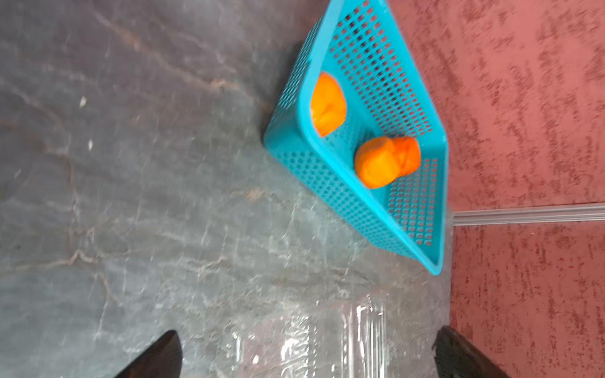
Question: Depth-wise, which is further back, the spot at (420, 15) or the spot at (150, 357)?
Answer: the spot at (420, 15)

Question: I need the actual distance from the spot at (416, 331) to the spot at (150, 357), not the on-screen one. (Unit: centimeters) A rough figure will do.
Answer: 61 cm

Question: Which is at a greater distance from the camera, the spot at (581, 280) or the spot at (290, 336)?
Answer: the spot at (581, 280)

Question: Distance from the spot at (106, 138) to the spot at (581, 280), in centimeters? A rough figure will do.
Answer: 99 cm

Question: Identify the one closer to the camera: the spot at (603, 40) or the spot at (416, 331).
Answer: the spot at (603, 40)

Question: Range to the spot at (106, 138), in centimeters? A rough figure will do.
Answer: 20 cm

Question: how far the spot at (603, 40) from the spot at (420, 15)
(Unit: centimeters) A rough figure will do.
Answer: 27 cm

